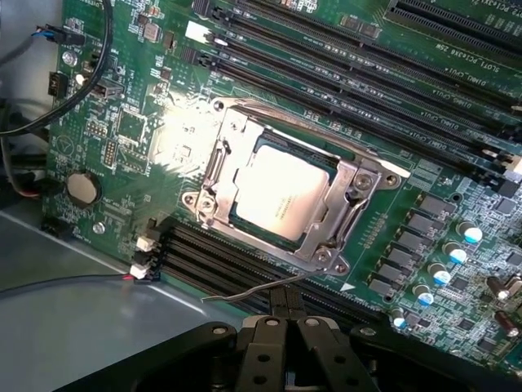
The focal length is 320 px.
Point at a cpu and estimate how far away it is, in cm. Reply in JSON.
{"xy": [281, 194], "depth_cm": 16.3}
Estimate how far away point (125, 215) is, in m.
0.20
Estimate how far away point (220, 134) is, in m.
0.16
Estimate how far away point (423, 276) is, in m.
0.17
